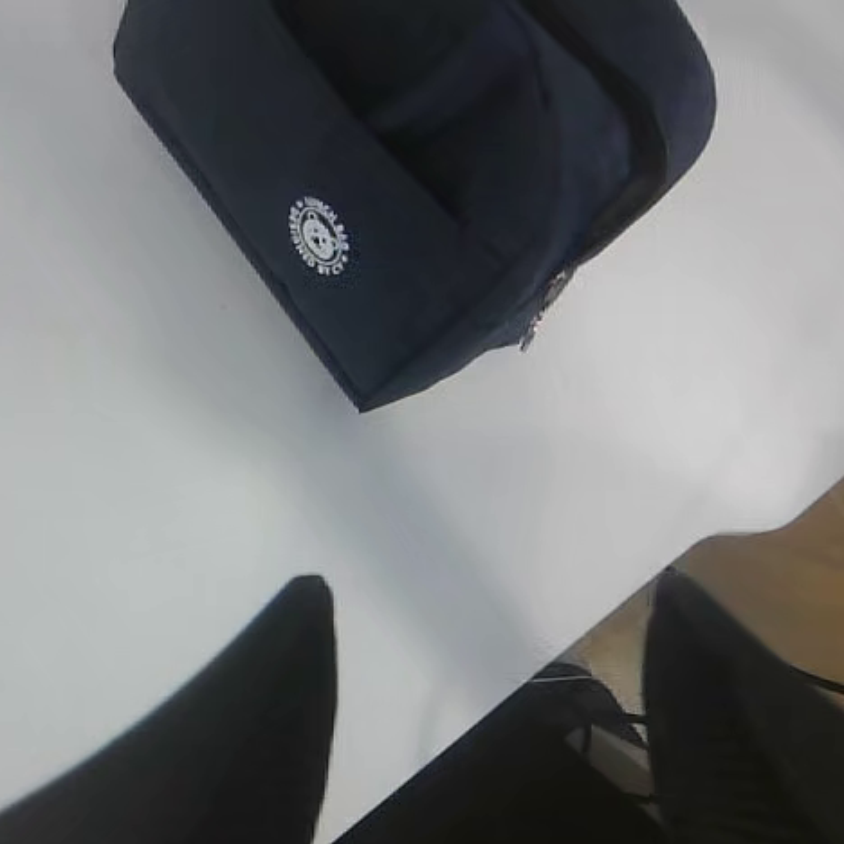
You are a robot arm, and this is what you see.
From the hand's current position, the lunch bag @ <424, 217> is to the left.
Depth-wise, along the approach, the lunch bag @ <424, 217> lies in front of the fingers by 27.1 cm.
